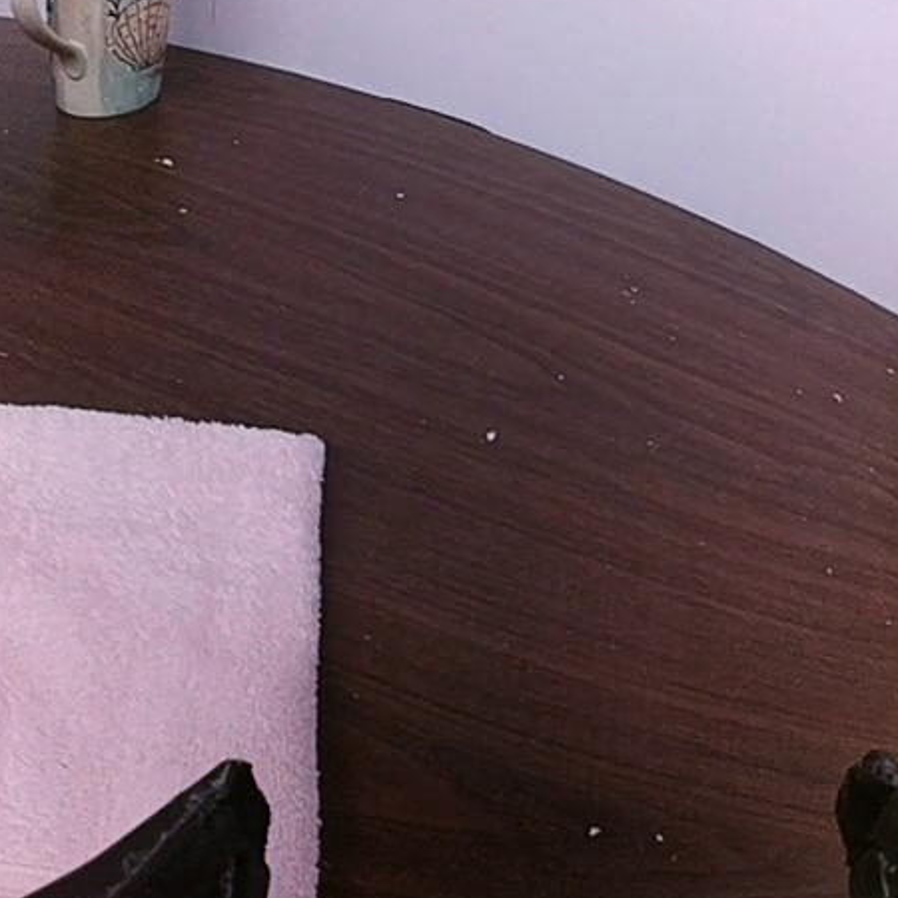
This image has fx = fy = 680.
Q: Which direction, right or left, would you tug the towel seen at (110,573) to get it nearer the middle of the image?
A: right
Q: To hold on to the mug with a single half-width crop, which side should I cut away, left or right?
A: right
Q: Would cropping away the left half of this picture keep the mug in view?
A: no
